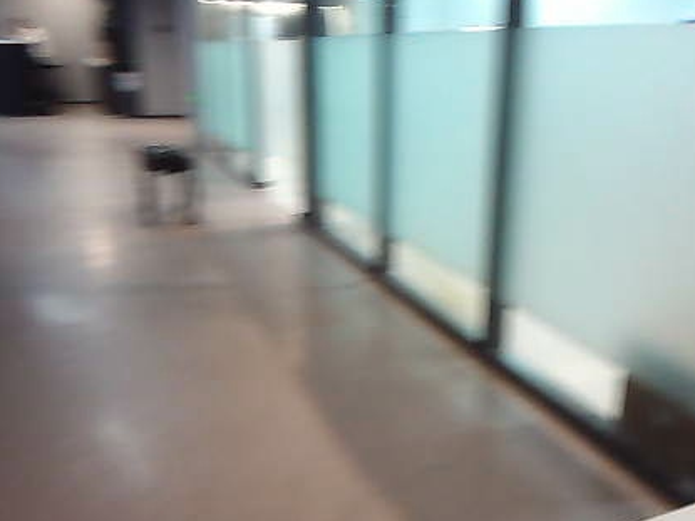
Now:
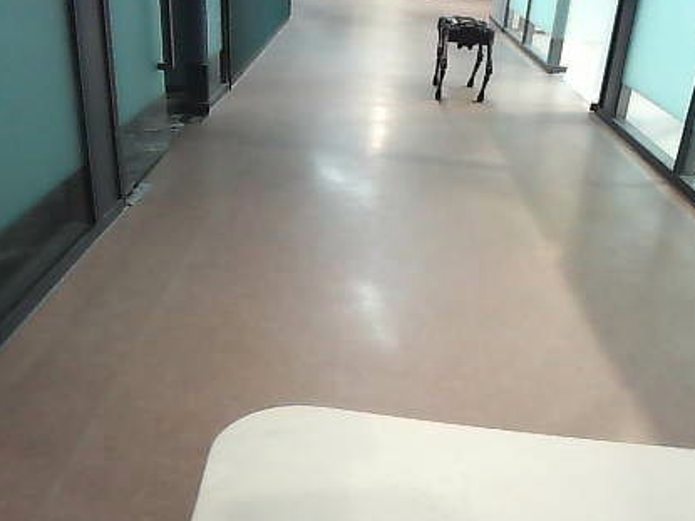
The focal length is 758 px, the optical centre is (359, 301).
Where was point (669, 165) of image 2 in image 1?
[370, 264]
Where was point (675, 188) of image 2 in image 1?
[379, 284]
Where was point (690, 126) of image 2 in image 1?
[383, 229]
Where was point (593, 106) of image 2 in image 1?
[299, 216]
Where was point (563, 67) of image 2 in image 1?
[265, 183]
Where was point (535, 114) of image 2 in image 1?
[247, 230]
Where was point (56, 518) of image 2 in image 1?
out of view
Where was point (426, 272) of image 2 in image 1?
[165, 405]
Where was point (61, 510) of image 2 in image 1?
out of view
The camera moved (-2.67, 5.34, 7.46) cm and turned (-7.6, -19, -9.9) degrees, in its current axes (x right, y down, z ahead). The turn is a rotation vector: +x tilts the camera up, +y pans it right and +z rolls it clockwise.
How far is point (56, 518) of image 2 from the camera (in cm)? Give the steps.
In image 1: out of view, so can't triangulate
Depth ≈ 130.8 cm
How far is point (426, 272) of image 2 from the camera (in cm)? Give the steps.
In image 1: (165, 405)
Lens distortion: small
Without the rotation = (165, 405) rotated by (7.6, 19, 9.9) degrees = (414, 290)
Shift in y = 290 - 272 = 18 px
Pixels from centre = 290 - 301 = -11 px
Depth = (focal length · move down - pixels from centre · move ahead) / shift = (758 · 5.34 - (-11) · 7.46) / 18 = (4047.72 - (-82.06)) / 18 = 4129.78 / 18 = 229.4 cm
